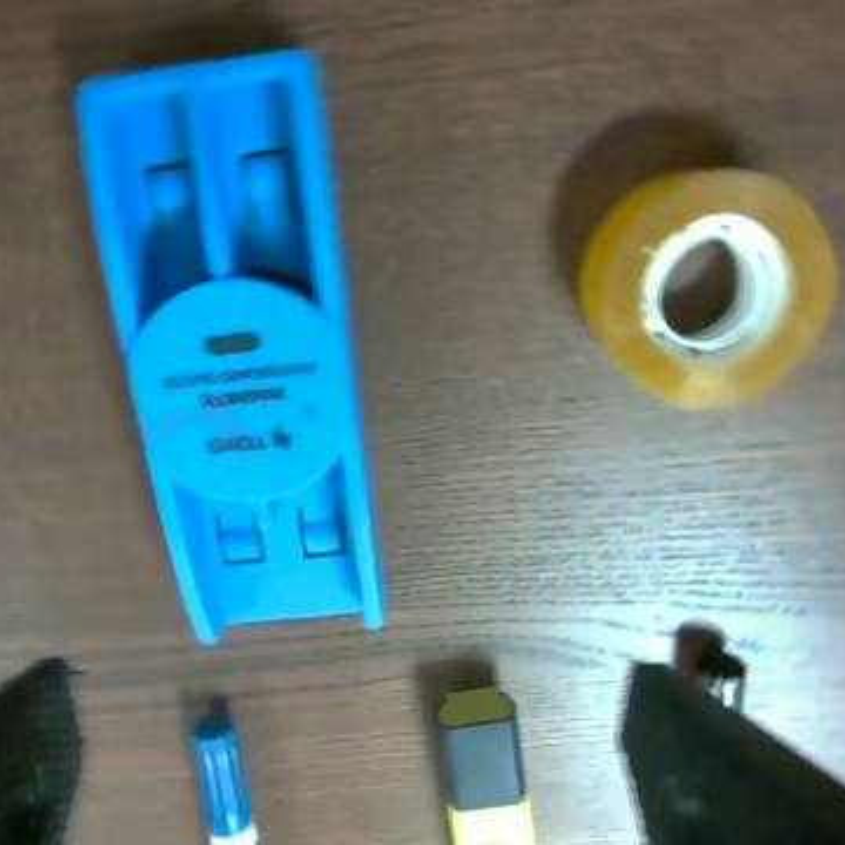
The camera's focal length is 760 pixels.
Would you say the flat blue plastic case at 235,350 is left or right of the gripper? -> Left
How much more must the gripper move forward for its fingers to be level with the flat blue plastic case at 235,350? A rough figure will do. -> 0.09 m
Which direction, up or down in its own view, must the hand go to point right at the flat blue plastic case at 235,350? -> Up
